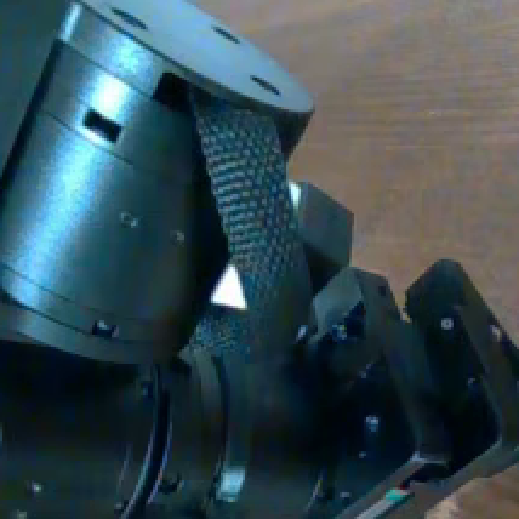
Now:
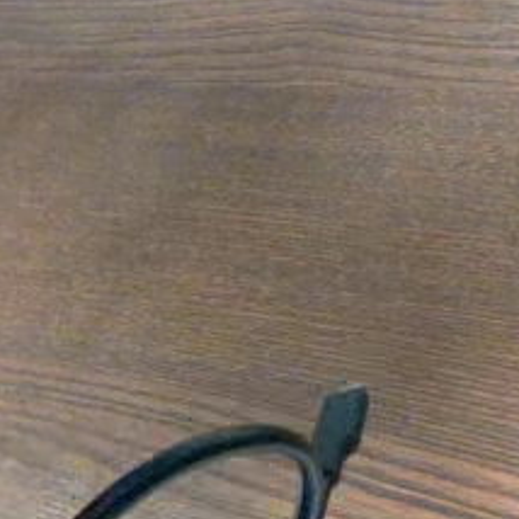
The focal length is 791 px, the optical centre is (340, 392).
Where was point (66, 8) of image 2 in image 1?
[509, 74]
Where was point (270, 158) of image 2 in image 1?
out of view
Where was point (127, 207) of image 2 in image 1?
out of view
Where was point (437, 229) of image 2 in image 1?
out of view
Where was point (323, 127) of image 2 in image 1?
out of view
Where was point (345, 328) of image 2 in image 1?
out of view
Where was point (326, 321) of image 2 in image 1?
out of view
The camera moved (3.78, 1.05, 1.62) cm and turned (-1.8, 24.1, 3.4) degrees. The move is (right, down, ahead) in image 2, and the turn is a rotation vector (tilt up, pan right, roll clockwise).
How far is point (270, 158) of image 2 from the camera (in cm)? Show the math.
Same point in image 1: out of view, so can't triangulate
Depth by eye ≈ 30.4 cm
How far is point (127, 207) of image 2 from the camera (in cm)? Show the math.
Same point in image 1: out of view, so can't triangulate
Depth by eye ≈ 32.5 cm
